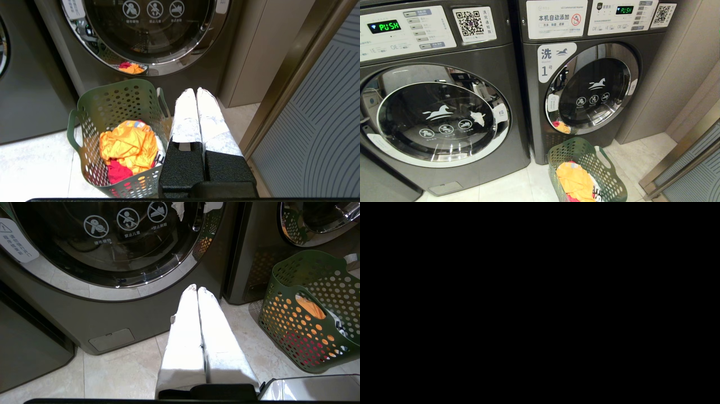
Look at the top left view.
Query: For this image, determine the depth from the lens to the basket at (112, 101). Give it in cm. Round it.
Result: It's roughly 71 cm from the lens.
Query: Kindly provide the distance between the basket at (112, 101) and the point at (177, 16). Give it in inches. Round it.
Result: It's about 15 in.
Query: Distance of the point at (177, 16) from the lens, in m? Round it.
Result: Depth: 0.59 m.
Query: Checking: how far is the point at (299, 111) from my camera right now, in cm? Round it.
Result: Maybe 44 cm.
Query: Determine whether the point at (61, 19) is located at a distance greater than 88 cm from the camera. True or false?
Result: false
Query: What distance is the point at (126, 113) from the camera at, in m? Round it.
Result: It's roughly 0.77 m from the lens.
